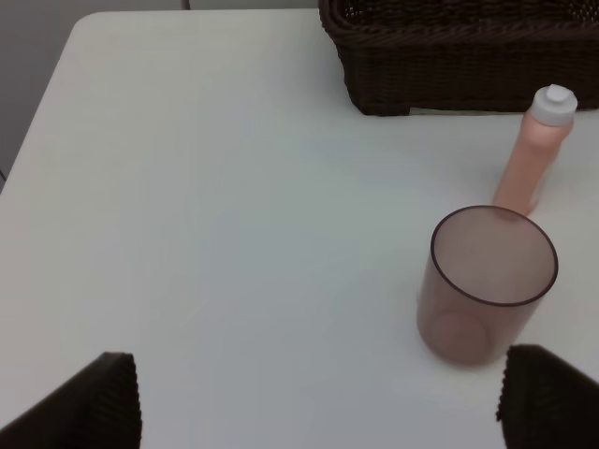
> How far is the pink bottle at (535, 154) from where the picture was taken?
About 409 mm.
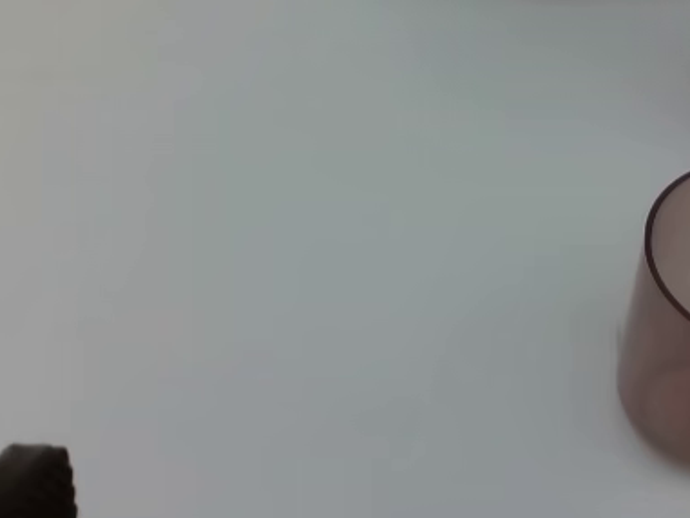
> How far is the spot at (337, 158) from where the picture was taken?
About 480 mm.
